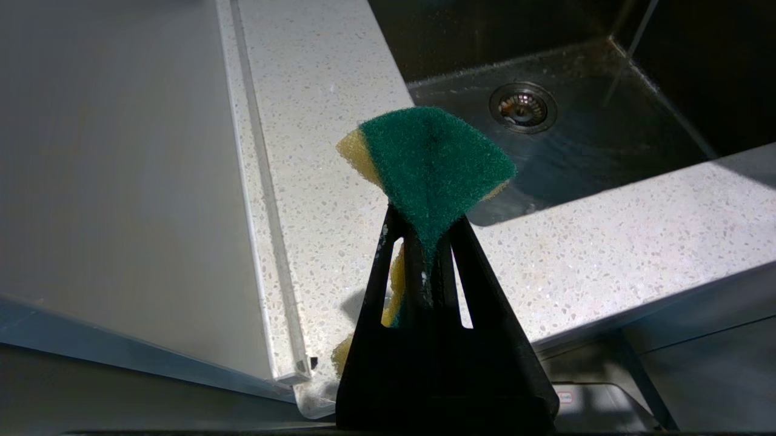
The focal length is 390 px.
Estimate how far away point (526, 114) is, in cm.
68.1
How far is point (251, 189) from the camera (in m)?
0.348
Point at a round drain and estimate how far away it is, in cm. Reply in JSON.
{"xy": [524, 109], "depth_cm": 68.7}
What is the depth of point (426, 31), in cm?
63.9
